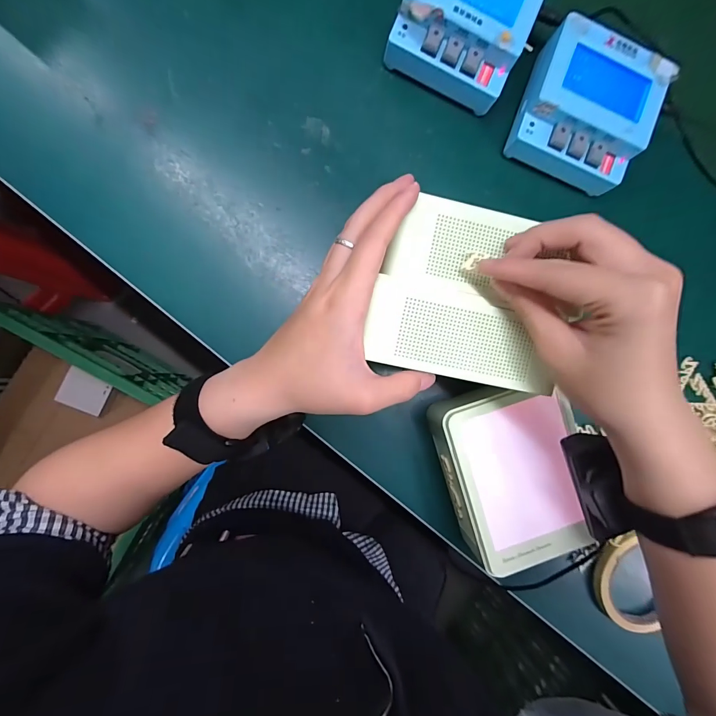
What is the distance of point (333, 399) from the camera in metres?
0.211

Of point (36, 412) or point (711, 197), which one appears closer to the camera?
point (711, 197)

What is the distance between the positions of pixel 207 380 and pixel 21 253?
0.794 metres

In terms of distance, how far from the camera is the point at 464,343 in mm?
234

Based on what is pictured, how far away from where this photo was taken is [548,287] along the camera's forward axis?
18.9cm

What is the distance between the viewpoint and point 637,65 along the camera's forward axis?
30.8 centimetres

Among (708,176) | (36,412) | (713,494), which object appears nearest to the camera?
(713,494)

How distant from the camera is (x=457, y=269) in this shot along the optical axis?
0.735 ft

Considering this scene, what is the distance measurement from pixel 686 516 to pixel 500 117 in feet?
1.105

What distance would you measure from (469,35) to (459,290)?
0.220 m

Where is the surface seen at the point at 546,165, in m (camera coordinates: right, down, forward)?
(0.167, -0.170, 0.332)

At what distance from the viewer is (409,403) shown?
33.3 cm

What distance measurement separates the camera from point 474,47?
0.986 ft

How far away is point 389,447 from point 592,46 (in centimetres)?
36.9

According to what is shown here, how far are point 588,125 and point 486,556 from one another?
0.356 meters

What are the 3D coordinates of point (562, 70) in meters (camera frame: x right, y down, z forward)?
(0.162, -0.227, 0.299)

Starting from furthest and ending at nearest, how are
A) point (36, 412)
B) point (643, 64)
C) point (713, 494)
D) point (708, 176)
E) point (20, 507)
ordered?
point (36, 412) > point (708, 176) > point (643, 64) > point (20, 507) > point (713, 494)

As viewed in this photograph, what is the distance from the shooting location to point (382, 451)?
0.334 m

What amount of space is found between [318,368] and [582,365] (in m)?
0.139

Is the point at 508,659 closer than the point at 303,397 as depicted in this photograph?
No

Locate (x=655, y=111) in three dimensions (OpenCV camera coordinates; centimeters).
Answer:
(24.4, -20.1, 31.0)

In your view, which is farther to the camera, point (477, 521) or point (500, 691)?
point (500, 691)

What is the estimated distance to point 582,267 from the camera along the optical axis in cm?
17.9
